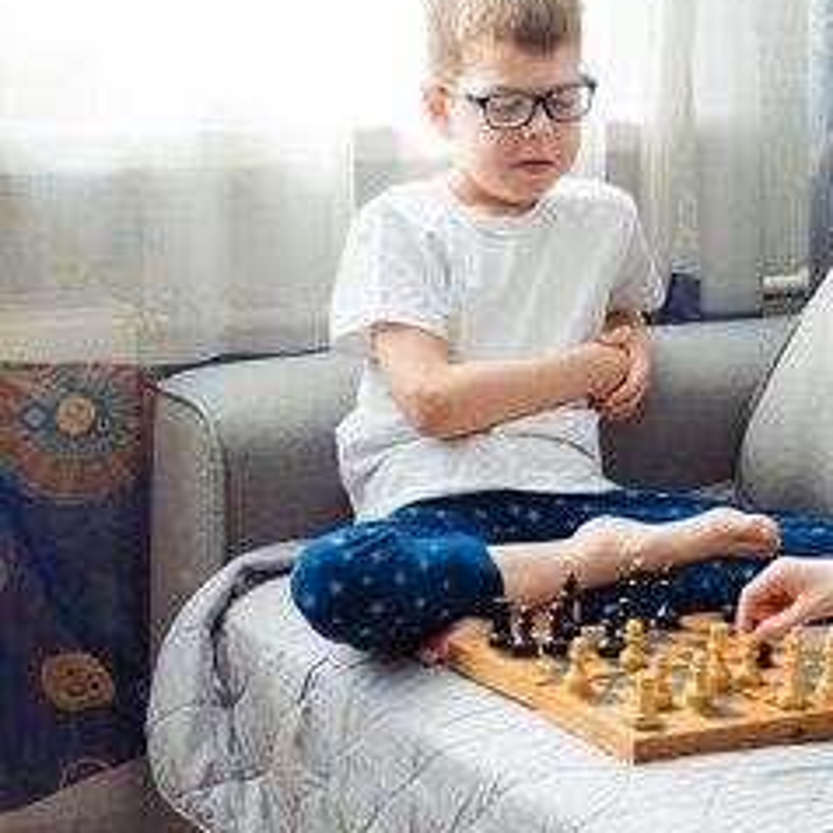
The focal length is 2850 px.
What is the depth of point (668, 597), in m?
2.578
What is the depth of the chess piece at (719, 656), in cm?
237.4
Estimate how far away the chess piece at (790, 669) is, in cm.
235.4
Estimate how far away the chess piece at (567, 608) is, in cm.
257.2
